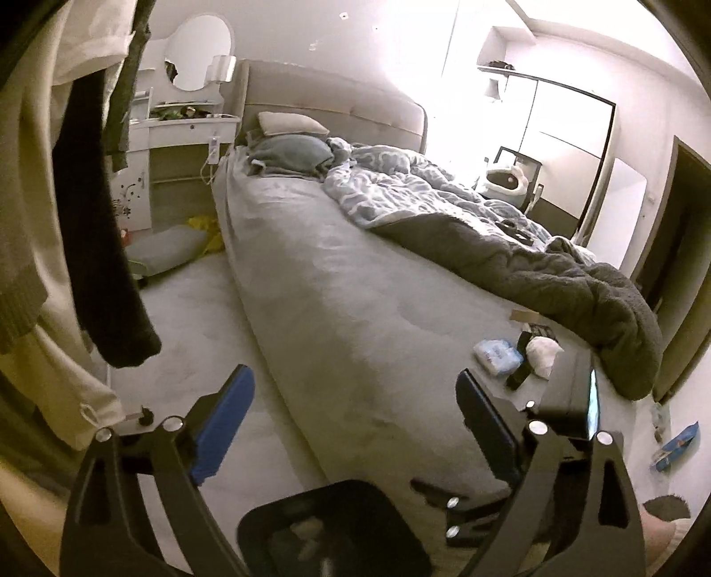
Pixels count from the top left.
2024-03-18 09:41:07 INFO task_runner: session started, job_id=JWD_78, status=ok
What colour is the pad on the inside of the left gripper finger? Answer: Dark blue
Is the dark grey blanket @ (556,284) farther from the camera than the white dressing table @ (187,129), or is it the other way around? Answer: The white dressing table.
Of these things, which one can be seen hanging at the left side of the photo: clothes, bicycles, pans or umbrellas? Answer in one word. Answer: Clothes
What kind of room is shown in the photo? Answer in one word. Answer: Bedroom
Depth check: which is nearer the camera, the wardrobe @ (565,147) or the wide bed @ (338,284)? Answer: The wide bed.
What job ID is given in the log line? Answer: The job ID in the log line is JWD_78.
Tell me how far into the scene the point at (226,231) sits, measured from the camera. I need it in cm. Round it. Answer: Around 101 cm.
